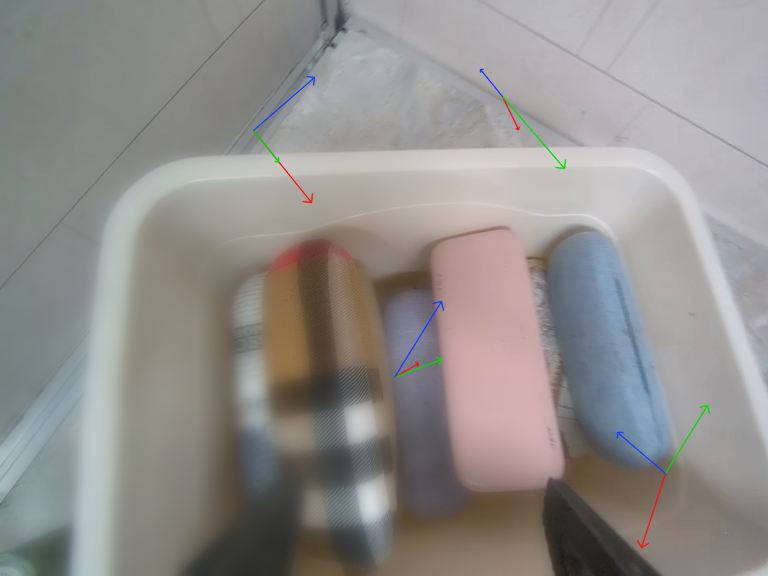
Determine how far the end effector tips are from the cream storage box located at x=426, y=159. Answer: 158 millimeters.
